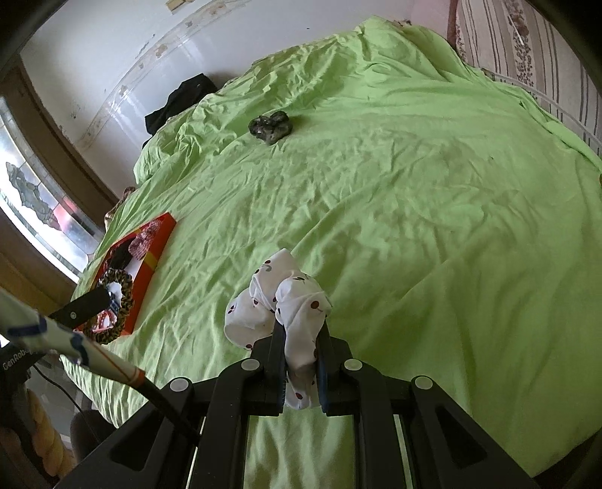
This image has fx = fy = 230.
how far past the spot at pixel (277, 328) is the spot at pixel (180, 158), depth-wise 501 millimetres
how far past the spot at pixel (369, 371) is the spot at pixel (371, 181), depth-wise 174 millimetres
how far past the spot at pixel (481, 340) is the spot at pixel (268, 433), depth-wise 23 millimetres
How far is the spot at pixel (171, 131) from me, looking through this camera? 624 millimetres
